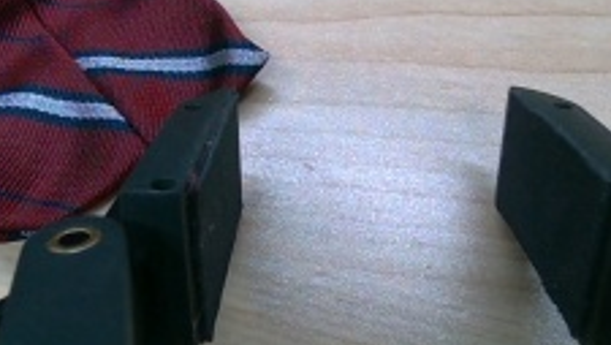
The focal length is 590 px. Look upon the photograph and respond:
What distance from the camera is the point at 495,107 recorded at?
0.121 m

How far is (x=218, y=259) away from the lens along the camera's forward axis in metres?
0.081

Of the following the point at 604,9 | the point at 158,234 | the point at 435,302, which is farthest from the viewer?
the point at 604,9

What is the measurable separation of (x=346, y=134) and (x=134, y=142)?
0.041 m

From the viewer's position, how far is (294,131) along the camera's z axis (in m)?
0.120

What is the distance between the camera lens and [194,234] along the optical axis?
0.071 metres

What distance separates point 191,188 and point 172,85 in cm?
5.4

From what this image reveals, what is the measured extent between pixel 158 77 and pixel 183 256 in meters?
0.058

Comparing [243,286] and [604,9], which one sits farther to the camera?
[604,9]

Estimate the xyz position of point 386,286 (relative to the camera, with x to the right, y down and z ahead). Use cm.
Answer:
(1.4, 2.0, 10.7)

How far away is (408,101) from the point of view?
122mm

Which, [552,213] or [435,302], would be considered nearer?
[552,213]

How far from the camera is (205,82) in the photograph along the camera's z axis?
4.65 inches

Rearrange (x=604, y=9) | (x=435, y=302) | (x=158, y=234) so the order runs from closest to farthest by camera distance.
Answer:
(x=158, y=234), (x=435, y=302), (x=604, y=9)

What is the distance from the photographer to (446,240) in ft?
0.360

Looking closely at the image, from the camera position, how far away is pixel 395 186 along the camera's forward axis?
0.114m

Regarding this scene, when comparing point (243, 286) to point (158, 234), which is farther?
point (243, 286)

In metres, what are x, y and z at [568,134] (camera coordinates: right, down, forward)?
(0.035, -0.005, 0.077)

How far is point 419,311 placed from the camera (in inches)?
4.14

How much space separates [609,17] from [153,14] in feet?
0.333

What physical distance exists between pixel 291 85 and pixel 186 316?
0.063 m

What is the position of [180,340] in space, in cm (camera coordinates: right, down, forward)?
(-1.5, 2.0, 7.4)
